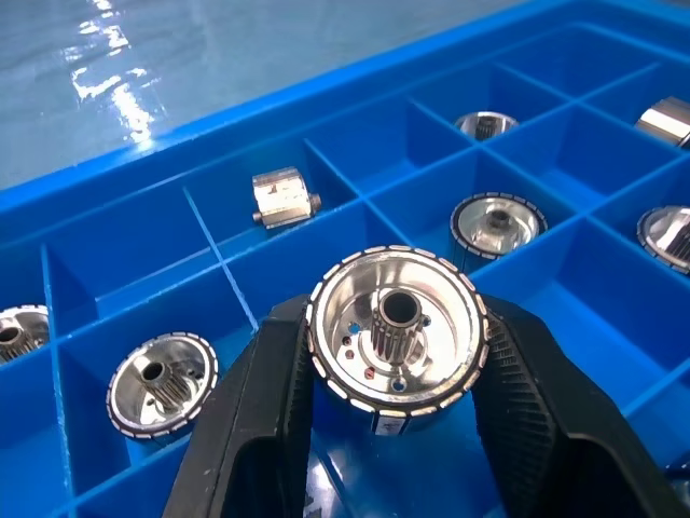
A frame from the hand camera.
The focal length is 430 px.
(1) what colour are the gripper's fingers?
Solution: the gripper's fingers are black.
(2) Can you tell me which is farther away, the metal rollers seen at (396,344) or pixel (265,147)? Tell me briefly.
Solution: Pixel (265,147), by depth.
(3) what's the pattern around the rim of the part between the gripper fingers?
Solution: evenly spaced short segments
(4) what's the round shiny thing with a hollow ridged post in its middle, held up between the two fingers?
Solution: it's a cup-shaped metal part, maybe a motor component.
